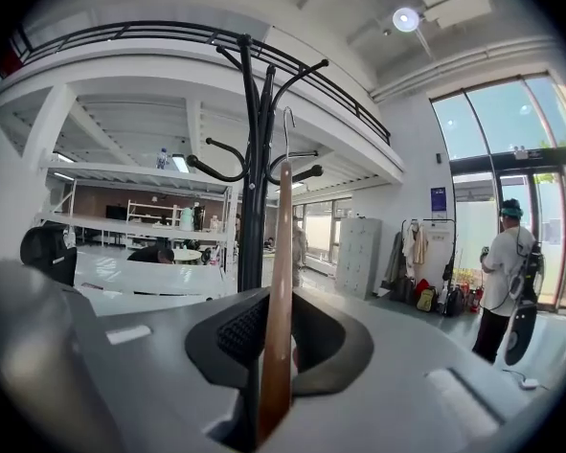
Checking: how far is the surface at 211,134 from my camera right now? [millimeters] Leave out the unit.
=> 1855
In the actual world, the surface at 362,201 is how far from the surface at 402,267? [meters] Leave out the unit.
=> 1.731
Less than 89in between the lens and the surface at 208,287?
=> yep
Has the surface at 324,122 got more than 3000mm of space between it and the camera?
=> nope
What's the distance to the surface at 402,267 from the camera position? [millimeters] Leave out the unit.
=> 2201
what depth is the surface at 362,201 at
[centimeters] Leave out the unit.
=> 318.1
